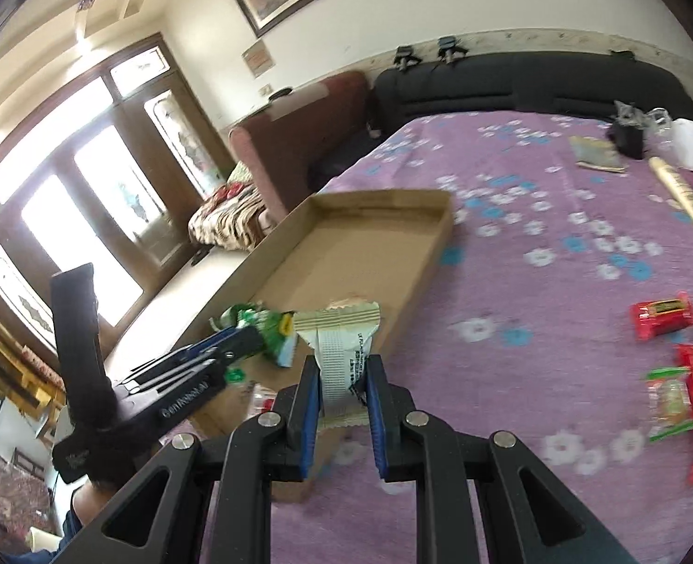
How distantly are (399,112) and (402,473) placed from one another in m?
1.671

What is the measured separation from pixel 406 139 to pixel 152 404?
58.7 centimetres

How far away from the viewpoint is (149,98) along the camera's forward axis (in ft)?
6.829

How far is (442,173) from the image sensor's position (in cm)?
37.7

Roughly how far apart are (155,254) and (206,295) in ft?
3.881

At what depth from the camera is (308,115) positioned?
51.95 inches

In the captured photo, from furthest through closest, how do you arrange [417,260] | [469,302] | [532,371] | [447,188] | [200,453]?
[447,188], [417,260], [469,302], [532,371], [200,453]

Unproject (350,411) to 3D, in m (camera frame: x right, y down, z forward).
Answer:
(0.002, 0.051, 0.106)

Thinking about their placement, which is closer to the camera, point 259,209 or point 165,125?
point 259,209

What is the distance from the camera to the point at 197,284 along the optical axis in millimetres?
2269

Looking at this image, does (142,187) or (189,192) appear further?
(189,192)

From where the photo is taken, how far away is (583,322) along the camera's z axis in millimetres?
158

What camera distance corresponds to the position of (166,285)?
261.0 centimetres

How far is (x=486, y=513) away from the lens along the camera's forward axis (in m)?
0.050

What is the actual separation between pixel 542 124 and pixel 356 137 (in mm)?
1266

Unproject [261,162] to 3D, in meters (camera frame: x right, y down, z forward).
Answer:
(-0.399, -0.567, 1.228)

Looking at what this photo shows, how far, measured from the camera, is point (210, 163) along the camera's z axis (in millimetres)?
2891

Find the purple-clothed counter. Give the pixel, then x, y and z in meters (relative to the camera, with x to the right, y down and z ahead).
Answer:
(529,300), at (0.146, 0.014, 0.193)

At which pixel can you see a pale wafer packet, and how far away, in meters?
[342,346], 0.108 meters
